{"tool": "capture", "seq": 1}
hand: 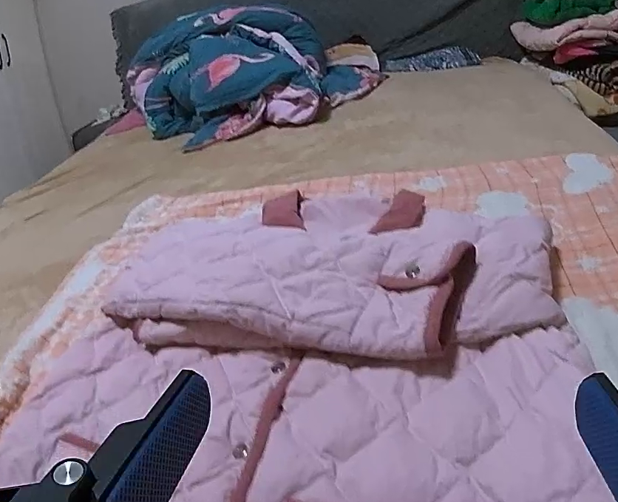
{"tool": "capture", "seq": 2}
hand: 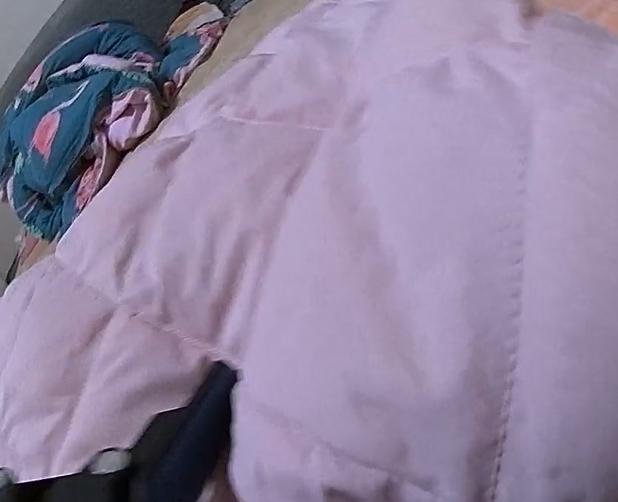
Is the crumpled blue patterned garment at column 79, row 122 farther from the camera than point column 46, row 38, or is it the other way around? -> In terms of distance to the camera, between the crumpled blue patterned garment at column 79, row 122 and point column 46, row 38 the larger belongs to point column 46, row 38.
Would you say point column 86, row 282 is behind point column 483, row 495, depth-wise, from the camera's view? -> yes
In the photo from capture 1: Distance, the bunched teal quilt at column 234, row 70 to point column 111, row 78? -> The 3D distance between the bunched teal quilt at column 234, row 70 and point column 111, row 78 comes to 1.68 m.
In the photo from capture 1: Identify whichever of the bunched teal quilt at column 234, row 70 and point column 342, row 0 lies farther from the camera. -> Of the bunched teal quilt at column 234, row 70 and point column 342, row 0, the camera is farther from point column 342, row 0.
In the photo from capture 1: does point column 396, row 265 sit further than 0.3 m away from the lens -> yes
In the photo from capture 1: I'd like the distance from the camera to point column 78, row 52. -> Point column 78, row 52 has a depth from the camera of 2.49 m.
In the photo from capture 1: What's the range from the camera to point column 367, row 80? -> Point column 367, row 80 appears at a camera distance of 1.51 m.
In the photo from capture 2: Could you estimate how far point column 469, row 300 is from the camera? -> The depth of point column 469, row 300 is 0.07 m.
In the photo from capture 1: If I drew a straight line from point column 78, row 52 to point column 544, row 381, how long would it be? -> The vector from point column 78, row 52 to point column 544, row 381 has a length of 3.11 m.
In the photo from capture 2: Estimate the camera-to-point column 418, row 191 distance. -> Point column 418, row 191 has a depth from the camera of 0.08 m.
